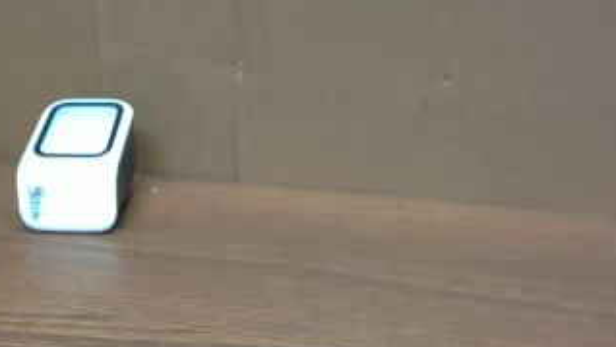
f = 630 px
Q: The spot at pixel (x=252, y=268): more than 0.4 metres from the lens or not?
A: yes
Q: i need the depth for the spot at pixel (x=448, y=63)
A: It's about 0.583 metres away.
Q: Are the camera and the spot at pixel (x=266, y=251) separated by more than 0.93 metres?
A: no
